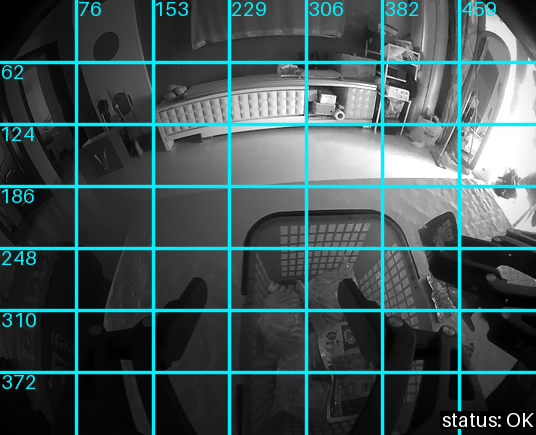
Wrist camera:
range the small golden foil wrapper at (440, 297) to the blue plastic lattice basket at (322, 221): 0.272 meters
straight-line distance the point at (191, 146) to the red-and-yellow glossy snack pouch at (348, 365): 1.624 meters
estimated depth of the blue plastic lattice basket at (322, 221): 0.226 meters
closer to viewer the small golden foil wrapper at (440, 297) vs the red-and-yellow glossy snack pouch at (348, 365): the red-and-yellow glossy snack pouch
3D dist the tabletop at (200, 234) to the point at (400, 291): 0.336 meters
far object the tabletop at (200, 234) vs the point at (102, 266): the point at (102, 266)
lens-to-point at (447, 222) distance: 0.109 meters
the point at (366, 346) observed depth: 0.070 meters
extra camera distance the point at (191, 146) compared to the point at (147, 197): 0.301 meters
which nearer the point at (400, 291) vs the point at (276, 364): the point at (400, 291)
